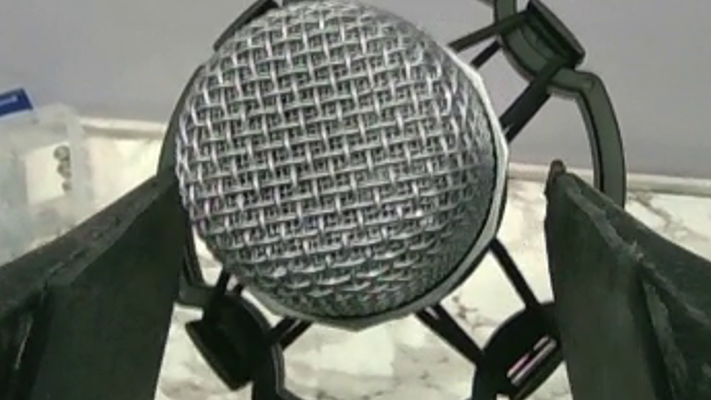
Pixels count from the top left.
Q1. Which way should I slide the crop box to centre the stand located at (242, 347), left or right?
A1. Left.

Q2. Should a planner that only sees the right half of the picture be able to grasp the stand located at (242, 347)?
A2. No.

